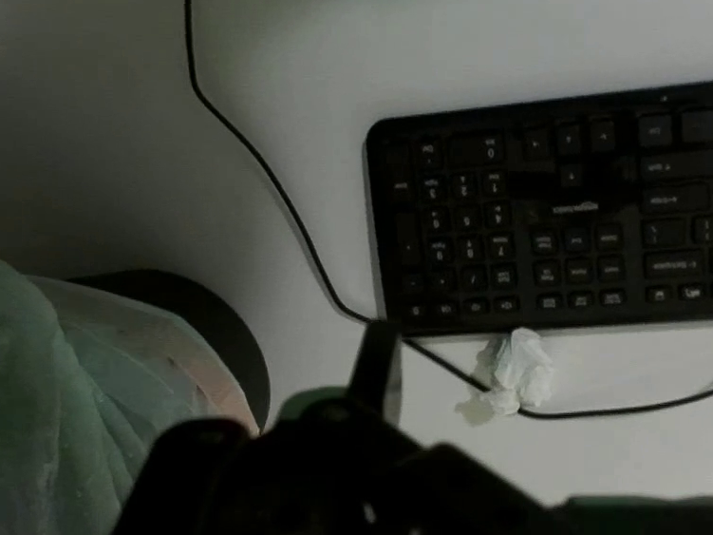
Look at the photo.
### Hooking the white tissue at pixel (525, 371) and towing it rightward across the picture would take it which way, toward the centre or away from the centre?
away from the centre

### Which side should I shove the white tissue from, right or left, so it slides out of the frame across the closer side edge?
left

